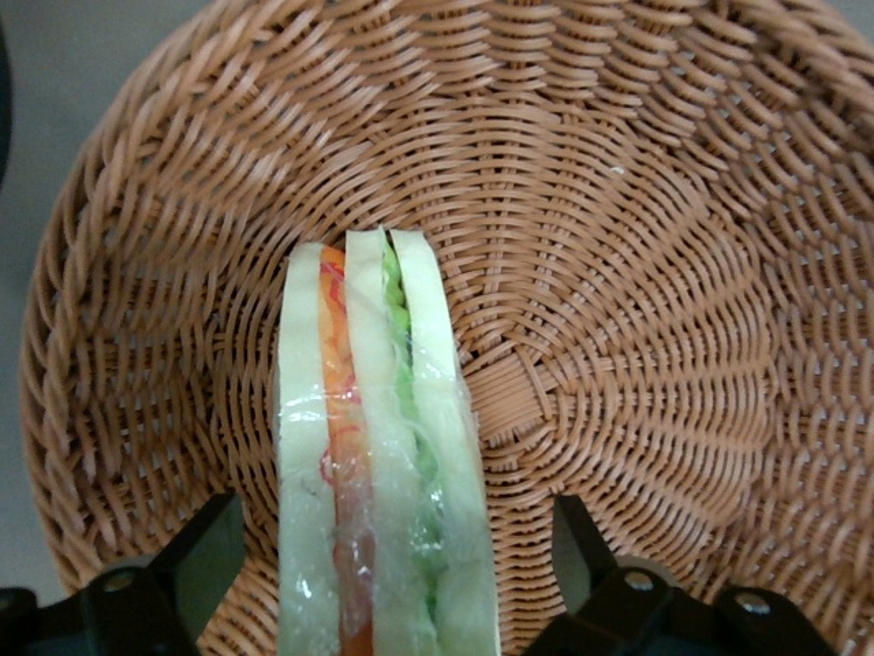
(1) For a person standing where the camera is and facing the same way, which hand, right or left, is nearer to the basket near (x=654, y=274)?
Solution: right
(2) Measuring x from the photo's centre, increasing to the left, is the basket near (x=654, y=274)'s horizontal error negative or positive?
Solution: negative
